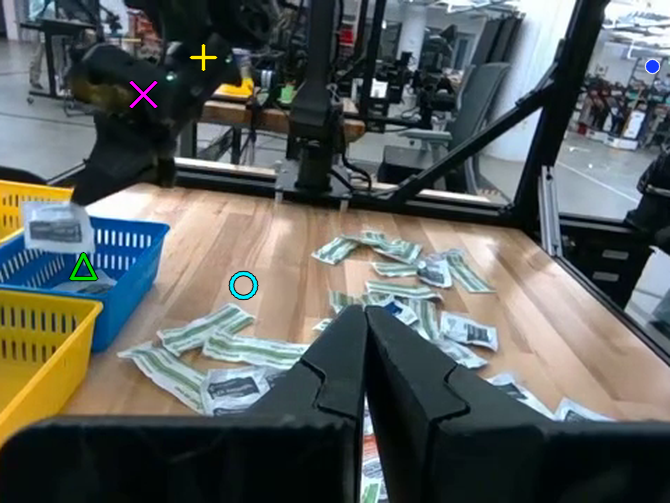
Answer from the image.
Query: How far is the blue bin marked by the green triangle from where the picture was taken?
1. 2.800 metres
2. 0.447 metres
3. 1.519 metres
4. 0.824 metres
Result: 2. 0.447 metres
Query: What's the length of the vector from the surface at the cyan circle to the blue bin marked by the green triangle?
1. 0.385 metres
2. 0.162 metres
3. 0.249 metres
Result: 2. 0.162 metres
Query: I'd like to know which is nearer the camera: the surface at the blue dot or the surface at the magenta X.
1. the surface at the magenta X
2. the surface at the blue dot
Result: 1. the surface at the magenta X
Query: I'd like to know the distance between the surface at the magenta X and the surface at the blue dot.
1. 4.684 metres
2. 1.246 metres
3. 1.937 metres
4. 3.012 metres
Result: 1. 4.684 metres
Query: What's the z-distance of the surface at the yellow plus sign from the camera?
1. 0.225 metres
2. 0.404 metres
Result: 2. 0.404 metres
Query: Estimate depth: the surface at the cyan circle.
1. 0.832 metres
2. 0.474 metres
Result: 2. 0.474 metres
